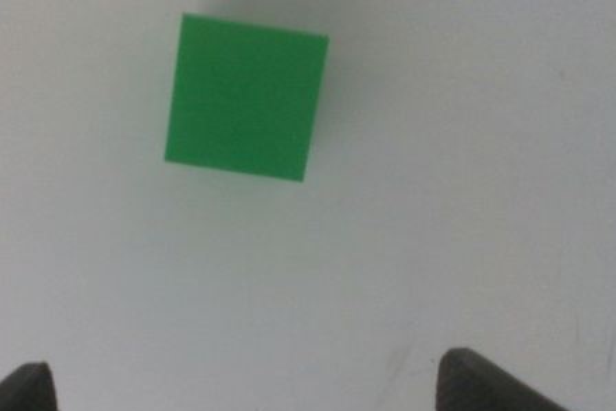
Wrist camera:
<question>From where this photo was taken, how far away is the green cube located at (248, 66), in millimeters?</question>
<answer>~204mm</answer>
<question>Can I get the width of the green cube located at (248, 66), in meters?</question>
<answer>~0.047m</answer>
